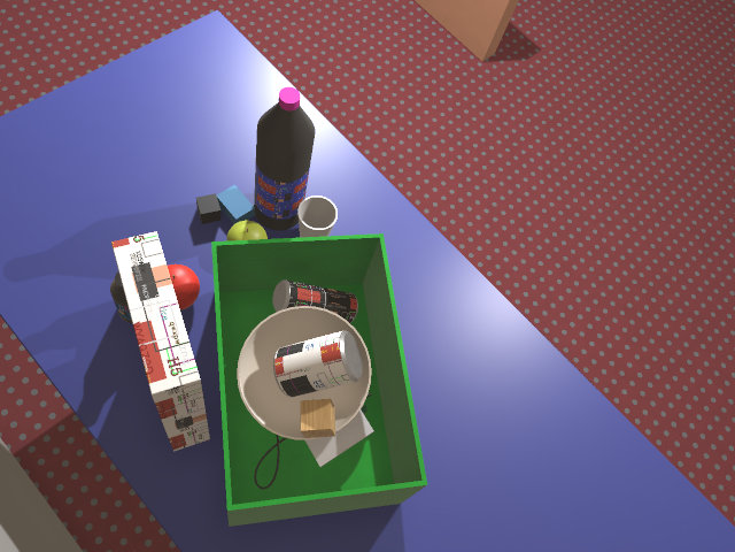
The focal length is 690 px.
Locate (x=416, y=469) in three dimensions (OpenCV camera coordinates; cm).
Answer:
(6.6, 26.3, 93.9)

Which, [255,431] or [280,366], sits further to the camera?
[255,431]

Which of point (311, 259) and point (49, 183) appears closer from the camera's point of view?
point (311, 259)

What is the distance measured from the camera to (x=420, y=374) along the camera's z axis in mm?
1161

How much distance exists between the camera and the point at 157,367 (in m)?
0.788

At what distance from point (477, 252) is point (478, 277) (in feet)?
3.392

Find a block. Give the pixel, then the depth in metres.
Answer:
(208, 208), 1.191 metres

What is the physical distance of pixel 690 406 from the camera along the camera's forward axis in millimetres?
2162

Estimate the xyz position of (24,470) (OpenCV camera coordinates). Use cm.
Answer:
(-87.6, 49.8, 176.5)

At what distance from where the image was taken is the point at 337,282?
1193mm

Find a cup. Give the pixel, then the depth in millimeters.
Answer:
(316,216), 1225 millimeters

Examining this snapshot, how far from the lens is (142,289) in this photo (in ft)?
2.708

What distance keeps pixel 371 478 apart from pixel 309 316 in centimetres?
27.4

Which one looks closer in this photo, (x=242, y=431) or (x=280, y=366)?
(x=280, y=366)

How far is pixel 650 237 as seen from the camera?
95.52 inches

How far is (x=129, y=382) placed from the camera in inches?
42.29

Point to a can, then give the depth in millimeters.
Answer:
(317, 363), 949 millimeters

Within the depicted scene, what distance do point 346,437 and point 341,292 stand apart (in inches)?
9.40

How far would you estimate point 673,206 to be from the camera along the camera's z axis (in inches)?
98.64

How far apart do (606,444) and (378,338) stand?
428mm
